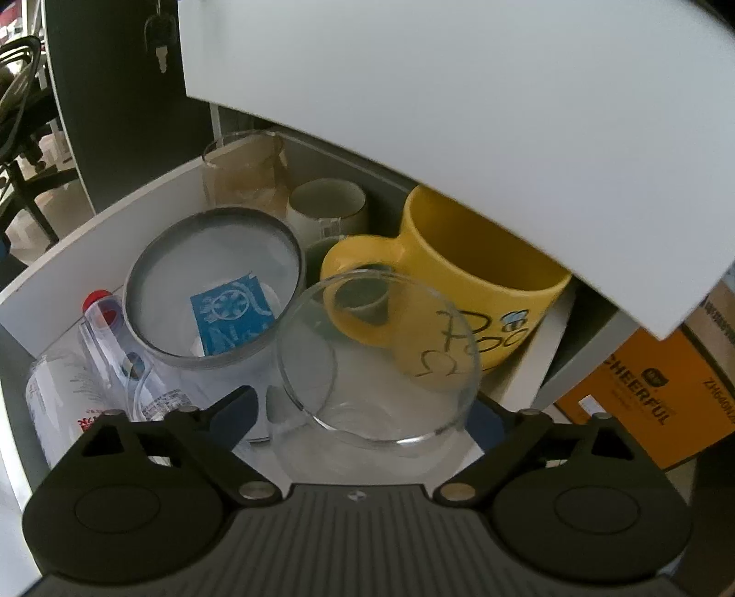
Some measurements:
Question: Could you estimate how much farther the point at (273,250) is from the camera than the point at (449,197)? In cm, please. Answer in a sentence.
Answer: From the viewpoint, the point at (273,250) is farther than the point at (449,197) by approximately 6.7 cm.

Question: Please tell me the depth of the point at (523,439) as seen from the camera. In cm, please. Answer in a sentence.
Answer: In camera coordinates, the point at (523,439) has a depth of 7.4 cm.

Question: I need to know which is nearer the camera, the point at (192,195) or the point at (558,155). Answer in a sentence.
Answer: The nearer to the camera, of the point at (192,195) and the point at (558,155), is the point at (558,155).

